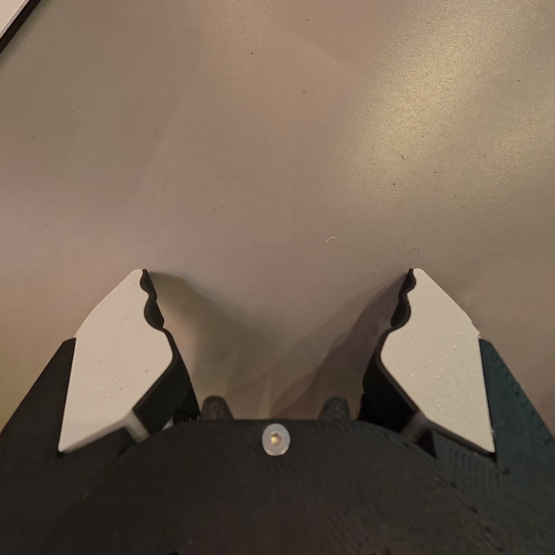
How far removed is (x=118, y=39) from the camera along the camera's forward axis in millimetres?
144

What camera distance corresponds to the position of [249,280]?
5.25 inches

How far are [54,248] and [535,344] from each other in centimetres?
27.8

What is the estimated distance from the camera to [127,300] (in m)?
0.093

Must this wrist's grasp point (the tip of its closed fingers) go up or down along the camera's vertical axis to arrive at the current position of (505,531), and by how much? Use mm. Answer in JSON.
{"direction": "down", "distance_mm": 55}

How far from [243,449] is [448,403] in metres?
0.052

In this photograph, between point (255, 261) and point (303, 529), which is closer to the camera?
point (303, 529)

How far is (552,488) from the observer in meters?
0.045

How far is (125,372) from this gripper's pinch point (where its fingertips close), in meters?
0.096

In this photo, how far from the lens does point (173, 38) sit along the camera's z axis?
0.473ft

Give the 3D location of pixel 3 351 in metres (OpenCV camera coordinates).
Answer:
(-0.153, 0.041, 0.130)

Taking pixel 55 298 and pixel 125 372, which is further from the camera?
pixel 55 298

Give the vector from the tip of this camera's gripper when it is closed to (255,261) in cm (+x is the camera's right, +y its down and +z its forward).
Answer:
(-1.3, 0.1, -0.8)

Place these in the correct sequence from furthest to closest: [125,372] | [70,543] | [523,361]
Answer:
[523,361] → [125,372] → [70,543]

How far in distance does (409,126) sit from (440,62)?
4.5 centimetres

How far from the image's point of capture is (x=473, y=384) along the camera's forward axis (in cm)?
6.3

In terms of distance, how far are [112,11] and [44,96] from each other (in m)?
0.068

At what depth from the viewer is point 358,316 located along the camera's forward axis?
132 mm

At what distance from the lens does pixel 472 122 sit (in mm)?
140

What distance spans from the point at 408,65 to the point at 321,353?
0.594ft

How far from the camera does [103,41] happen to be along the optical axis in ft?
0.472

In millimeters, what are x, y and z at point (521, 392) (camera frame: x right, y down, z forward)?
(64, 30, 61)

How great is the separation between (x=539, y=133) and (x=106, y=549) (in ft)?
0.806

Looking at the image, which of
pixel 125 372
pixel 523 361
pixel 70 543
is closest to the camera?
pixel 70 543

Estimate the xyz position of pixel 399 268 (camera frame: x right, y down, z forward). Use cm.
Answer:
(7.0, -0.5, 13.3)

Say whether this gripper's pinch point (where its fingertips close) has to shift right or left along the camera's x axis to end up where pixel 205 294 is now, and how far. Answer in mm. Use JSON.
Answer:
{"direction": "left", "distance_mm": 41}

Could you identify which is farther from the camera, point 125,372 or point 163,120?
point 163,120
